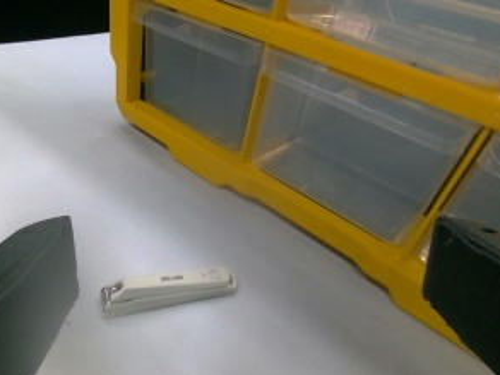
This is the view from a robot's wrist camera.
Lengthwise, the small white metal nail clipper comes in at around 2.7 inches.
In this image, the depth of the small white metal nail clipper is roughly 7.3 inches.
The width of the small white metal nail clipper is 0.7 inches.
